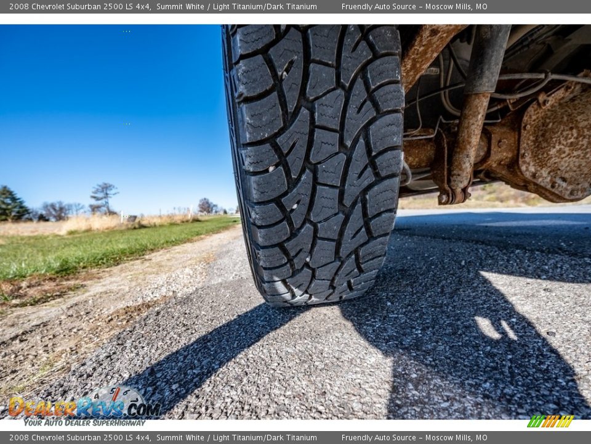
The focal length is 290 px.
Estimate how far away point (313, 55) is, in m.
0.40
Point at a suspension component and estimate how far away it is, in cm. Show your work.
Location: (474, 107)
Endpoints: (451, 203), (494, 24)
Apparent size = sqrt((494 - 451)^2 + (203 - 24)^2) = 184 px
Actual size ≈ 35.8 cm
Depth = focal length * actual size / apparent size = 290 * 35.8 / 184 = 56.4 cm
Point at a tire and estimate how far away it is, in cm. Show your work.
Location: (316, 155)
Endpoints: (311, 27), (318, 301)
Apparent size = sqrt((318 - 311)^2 + (301 - 27)^2) = 274 px
Actual size ≈ 42.1 cm
Depth = focal length * actual size / apparent size = 290 * 42.1 / 274 = 44.6 cm
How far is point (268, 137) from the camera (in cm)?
41.7
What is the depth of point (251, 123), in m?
0.41
